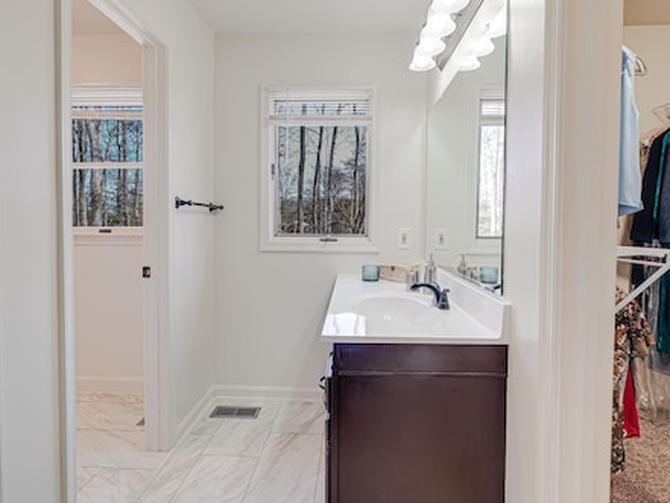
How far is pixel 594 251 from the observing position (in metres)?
0.92

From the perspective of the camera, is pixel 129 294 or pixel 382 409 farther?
pixel 129 294

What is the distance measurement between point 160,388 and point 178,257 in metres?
0.67

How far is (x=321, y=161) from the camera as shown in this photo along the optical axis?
2698 mm

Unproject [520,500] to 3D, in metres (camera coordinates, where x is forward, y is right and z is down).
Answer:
(1.15, 0.52, 0.70)

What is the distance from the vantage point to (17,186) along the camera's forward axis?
1053mm

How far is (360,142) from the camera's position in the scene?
8.75 feet

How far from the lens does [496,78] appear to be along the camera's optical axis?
1357mm

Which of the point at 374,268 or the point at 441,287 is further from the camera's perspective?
the point at 374,268

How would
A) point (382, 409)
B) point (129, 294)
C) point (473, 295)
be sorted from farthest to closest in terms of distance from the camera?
1. point (129, 294)
2. point (473, 295)
3. point (382, 409)

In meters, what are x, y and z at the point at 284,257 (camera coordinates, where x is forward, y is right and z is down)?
(2.68, -0.33, 0.03)

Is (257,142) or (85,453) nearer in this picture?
(85,453)

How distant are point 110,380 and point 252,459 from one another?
1.31m

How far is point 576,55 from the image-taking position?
0.89m

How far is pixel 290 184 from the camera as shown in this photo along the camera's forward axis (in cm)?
272

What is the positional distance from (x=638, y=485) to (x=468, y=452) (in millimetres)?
1140

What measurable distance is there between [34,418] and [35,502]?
0.77ft

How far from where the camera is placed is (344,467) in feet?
4.15

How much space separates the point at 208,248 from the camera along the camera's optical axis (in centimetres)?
258

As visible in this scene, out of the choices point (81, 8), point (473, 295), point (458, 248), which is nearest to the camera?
point (473, 295)

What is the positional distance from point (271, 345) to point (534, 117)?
7.10ft

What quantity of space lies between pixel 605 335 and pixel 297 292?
6.43 feet

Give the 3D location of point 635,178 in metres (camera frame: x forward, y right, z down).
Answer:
(1.14, 0.88, -0.22)
